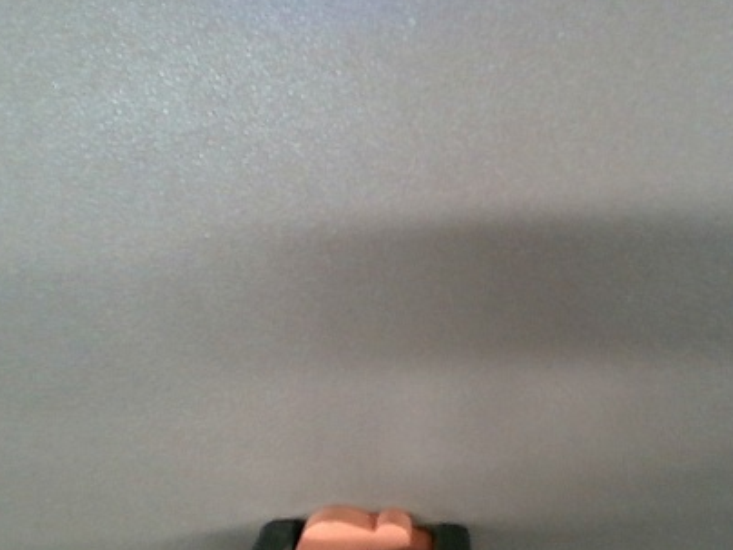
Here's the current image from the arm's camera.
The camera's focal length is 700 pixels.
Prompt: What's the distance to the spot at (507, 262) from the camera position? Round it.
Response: Approx. 14 centimeters.

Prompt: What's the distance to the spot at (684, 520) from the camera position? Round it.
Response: Approx. 15 centimeters.

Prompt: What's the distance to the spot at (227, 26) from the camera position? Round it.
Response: Approx. 14 centimeters.

